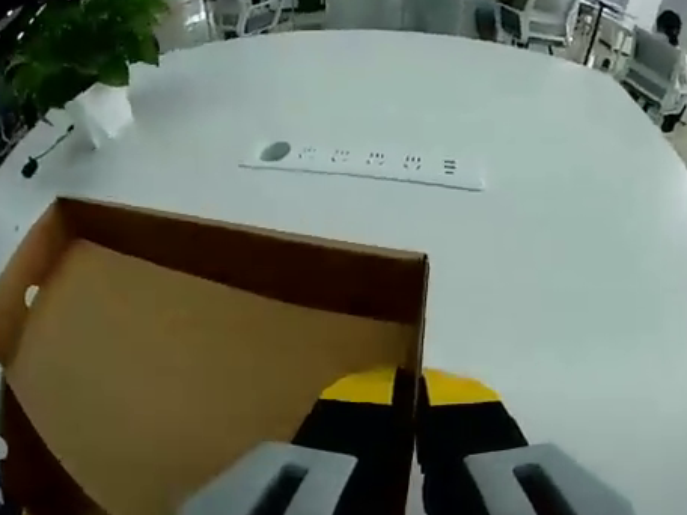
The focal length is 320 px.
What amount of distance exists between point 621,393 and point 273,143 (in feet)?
1.529

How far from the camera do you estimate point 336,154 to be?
0.363 metres

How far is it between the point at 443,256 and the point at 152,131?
53.7cm

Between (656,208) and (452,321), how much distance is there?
34.3 centimetres

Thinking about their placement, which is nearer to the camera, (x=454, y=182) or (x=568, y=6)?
(x=454, y=182)

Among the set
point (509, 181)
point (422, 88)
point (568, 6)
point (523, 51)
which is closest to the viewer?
point (509, 181)

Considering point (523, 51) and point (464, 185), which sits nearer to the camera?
point (464, 185)

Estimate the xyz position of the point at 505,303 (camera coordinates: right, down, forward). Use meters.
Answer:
(0.129, 0.040, 0.233)

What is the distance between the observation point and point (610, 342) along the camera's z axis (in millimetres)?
192

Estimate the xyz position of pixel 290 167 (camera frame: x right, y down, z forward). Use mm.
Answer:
(-64, -102, 356)

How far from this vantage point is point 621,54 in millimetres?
1774

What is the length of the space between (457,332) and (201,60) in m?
0.928

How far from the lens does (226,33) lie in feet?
6.438

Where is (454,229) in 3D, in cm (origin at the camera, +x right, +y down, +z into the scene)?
(10.2, -2.5, 28.2)

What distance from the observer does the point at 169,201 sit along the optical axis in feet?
1.144

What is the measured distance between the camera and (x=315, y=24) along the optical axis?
296.2 cm

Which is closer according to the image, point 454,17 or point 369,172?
point 369,172

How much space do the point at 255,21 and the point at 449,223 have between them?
2.554 m

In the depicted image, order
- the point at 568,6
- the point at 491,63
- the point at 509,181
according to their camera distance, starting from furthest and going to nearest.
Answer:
the point at 568,6 → the point at 491,63 → the point at 509,181

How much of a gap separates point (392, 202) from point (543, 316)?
178 mm

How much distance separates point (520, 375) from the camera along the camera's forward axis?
0.197m

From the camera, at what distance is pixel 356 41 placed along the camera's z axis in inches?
25.67

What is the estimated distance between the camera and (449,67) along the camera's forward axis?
20.41 inches
